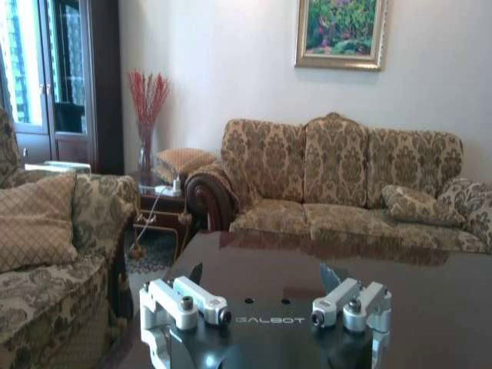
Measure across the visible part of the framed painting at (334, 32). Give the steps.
Actual size ≈ 79.2 cm
Opposite edges: (297, 30), (384, 35)
Apparent size = √((384 − 297)² + (35 − 30)²) = 87 px
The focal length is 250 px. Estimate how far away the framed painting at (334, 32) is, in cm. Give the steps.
Distance = focal length × actual size ÷ apparent size = 250 × 79.2 ÷ 87 = 227.6 cm
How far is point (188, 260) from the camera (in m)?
0.994
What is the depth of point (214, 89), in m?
2.547
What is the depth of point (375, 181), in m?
2.130
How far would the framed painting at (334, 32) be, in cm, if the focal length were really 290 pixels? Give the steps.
Distance = focal length × actual size ÷ apparent size = 290 × 79.2 ÷ 87 = 264.0 cm
